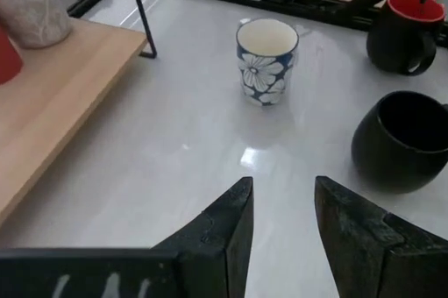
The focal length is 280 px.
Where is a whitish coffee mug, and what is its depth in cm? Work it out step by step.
Position in the image: (266, 38)
Edge pixels: (267, 18), (267, 104)
Size in the image = 104 - 18 = 86 px
Physical size ≈ 12.2 cm
Distance = focal length × physical size / size in the image = 280 × 12.2 / 86 = 39.7 cm
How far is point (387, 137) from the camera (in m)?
0.294
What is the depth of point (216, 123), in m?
0.429
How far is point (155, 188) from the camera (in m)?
0.364
